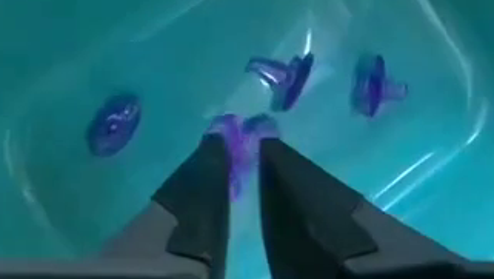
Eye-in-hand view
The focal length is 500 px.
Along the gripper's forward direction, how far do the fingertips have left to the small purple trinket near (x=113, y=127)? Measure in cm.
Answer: 6.3 centimetres
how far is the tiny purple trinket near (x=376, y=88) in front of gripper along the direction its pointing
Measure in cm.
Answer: 8.5 centimetres
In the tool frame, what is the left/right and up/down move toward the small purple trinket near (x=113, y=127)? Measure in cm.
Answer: left by 4.2 centimetres, down by 2.2 centimetres
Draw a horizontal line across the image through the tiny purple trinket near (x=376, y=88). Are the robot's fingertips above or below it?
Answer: below
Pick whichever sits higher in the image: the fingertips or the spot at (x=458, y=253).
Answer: the fingertips
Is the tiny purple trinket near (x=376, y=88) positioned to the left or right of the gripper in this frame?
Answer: right
